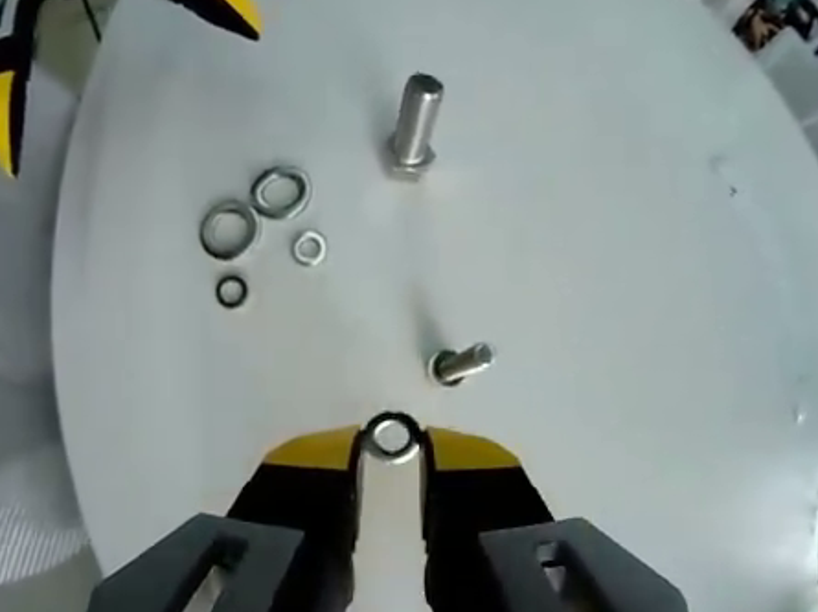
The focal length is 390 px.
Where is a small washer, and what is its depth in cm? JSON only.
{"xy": [276, 173], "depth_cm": 22.2}
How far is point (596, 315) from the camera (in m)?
0.21
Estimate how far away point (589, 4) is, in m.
0.36
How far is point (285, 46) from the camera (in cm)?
26.8
